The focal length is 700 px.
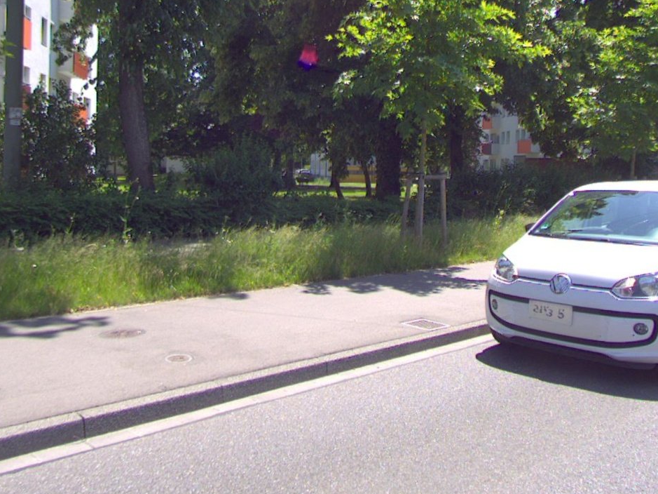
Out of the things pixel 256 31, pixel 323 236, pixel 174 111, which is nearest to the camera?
pixel 323 236

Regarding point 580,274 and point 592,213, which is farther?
point 592,213

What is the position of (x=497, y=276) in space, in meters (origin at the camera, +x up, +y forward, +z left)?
(-0.23, 6.23, -1.44)

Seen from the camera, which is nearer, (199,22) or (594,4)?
(199,22)

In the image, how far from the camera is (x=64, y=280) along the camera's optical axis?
683cm

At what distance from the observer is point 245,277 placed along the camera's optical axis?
8111 millimetres

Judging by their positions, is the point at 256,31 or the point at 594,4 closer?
the point at 256,31

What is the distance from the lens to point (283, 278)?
8.44 metres

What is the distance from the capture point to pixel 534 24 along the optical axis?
18.2 m

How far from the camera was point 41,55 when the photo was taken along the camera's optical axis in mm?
31954

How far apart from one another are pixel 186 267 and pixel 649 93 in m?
13.2

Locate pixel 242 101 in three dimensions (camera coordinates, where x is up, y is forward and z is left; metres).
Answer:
(5.00, 24.46, 3.13)

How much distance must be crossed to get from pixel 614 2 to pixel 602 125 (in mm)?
15098

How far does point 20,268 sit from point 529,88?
48.1 feet

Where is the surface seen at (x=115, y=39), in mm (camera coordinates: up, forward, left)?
(3479, 11660, 3746)

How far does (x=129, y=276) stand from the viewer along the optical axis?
7.45 meters

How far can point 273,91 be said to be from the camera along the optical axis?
19.4 meters

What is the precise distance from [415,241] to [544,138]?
82.8ft

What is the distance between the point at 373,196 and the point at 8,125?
8.36 m

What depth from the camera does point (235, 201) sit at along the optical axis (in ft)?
45.4

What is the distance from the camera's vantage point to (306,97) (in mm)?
17098

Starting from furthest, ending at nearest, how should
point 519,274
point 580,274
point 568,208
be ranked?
point 568,208
point 519,274
point 580,274

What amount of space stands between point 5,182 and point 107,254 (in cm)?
462
